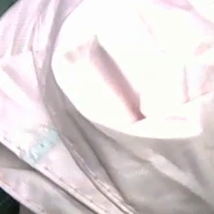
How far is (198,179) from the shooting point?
0.107 meters

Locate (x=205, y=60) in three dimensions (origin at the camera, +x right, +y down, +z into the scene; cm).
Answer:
(2.3, -1.0, 10.9)

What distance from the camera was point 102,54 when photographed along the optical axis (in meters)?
0.104

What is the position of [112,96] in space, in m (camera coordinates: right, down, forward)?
(0.001, -0.002, 0.103)

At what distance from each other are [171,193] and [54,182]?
0.026m

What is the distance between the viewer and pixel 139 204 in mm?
106

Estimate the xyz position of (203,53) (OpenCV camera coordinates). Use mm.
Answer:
(22, -12, 108)

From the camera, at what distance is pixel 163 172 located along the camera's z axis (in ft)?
0.343

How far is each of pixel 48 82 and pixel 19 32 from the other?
0.061ft

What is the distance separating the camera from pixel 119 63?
0.335 feet

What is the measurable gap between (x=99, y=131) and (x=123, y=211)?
0.020 metres

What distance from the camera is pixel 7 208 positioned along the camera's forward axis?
0.132 m

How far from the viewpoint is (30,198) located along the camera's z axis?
4.31 inches

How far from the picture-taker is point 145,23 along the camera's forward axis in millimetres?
108

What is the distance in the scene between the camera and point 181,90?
0.346 ft
